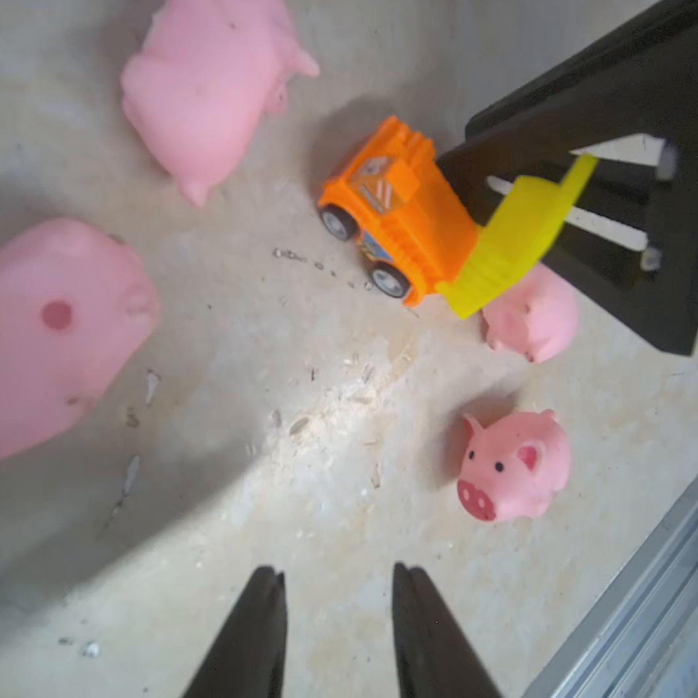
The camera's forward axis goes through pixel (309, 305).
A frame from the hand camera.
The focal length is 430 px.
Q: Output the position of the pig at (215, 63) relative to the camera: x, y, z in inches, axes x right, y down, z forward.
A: (-0.8, -1.7, 3.1)
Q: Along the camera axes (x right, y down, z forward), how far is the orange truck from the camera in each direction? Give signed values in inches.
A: (0.7, -1.1, 4.2)
